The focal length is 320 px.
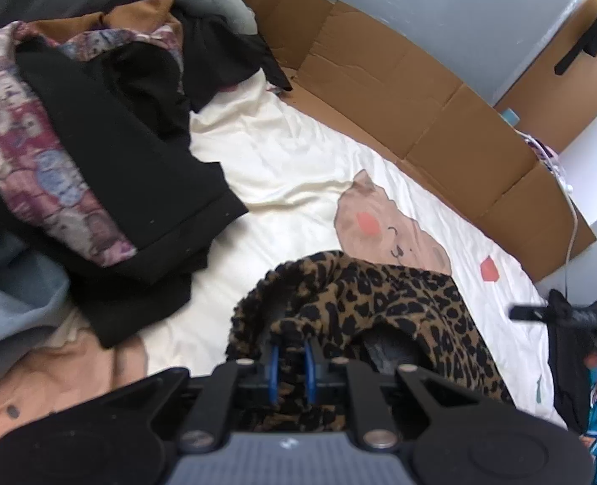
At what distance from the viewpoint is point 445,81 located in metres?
0.49

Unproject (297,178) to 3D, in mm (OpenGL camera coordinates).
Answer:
(-1, 79, -382)

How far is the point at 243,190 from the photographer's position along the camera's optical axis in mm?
335

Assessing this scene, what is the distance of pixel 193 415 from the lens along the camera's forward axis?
2.48 inches

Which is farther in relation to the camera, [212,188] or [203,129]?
[203,129]

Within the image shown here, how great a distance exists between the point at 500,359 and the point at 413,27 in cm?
61.3

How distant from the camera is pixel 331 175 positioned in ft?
1.38

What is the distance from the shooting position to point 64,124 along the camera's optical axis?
15.4 cm

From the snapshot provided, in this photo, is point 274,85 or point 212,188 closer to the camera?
point 212,188

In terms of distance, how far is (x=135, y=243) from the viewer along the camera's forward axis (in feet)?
0.62

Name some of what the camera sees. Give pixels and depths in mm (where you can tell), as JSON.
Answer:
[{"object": "leopard-print garment", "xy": [402, 305]}, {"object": "black garment", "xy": [574, 356]}, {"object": "cream bedsheet", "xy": [292, 179], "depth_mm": 376}, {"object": "cardboard sheet", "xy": [418, 111], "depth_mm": 551}]

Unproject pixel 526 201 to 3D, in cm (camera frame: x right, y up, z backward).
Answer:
(47.0, 9.8, -51.6)

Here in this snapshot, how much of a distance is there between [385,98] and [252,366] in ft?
2.00

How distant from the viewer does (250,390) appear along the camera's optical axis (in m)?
0.09

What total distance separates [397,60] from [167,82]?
45.1cm

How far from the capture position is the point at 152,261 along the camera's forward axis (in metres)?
0.20

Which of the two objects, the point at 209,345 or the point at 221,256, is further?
the point at 221,256

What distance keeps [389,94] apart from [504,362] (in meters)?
0.53
